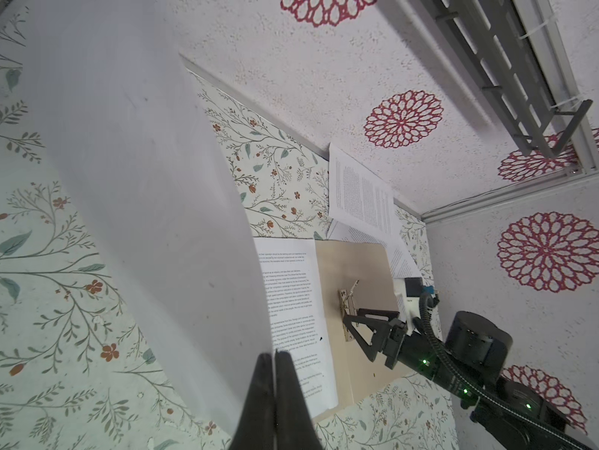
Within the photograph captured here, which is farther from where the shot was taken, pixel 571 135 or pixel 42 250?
pixel 571 135

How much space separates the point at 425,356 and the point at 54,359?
506 millimetres

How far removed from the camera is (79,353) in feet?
0.86

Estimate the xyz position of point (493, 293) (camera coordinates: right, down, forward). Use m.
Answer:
(0.578, 0.192, 0.814)

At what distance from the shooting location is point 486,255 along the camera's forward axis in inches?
33.56

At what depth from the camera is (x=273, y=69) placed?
1.690ft

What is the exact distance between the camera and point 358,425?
0.51 metres

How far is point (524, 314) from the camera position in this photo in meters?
0.75

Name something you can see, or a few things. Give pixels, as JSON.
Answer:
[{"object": "held sheet", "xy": [133, 195]}]

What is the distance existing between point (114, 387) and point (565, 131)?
841 mm

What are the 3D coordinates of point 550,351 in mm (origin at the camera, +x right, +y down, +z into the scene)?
(630, 298, 700)

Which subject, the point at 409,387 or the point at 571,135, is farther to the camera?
the point at 409,387

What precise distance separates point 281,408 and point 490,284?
3.167 ft

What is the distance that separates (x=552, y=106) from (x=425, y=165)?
0.907 ft

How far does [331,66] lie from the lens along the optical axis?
509 mm

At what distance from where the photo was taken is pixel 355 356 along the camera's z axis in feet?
1.79

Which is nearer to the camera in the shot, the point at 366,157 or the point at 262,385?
the point at 262,385

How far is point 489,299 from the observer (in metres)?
0.82
